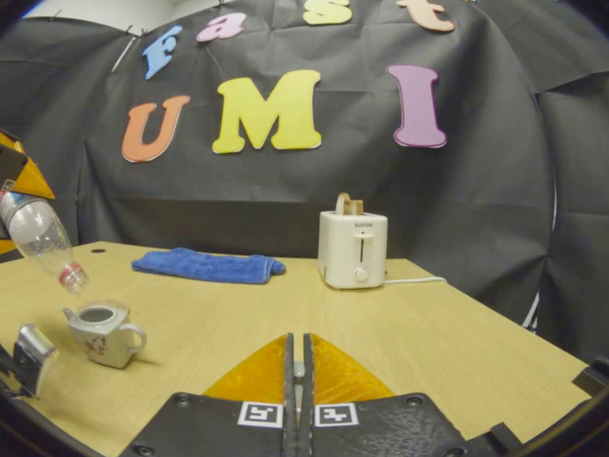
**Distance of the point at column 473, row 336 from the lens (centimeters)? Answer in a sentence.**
The point at column 473, row 336 sits about 26.8 cm away.

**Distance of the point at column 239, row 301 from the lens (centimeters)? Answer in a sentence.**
The point at column 239, row 301 sits about 42.7 cm away.

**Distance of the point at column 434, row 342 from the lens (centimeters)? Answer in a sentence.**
The point at column 434, row 342 sits about 27.4 cm away.

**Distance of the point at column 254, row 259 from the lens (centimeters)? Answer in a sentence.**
The point at column 254, row 259 sits about 60.2 cm away.

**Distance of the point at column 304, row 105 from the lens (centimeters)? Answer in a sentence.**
The point at column 304, row 105 sits about 69.2 cm away.

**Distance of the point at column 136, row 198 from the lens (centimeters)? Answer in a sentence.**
The point at column 136, row 198 sits about 78.9 cm away.

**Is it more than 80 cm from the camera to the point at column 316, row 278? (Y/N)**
N

